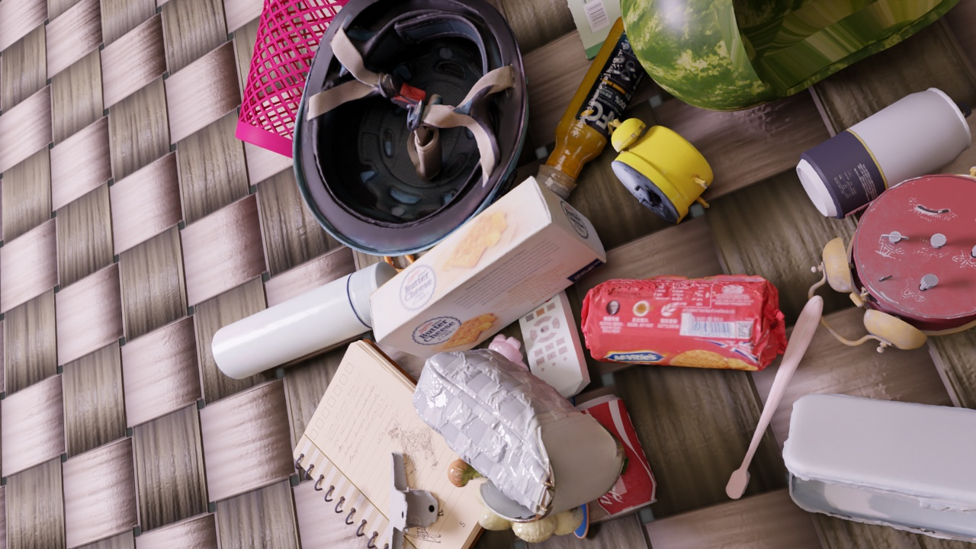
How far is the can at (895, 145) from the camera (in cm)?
57.3
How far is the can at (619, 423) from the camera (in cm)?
61.7
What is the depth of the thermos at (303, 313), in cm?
78.1
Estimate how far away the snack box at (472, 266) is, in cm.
66.0
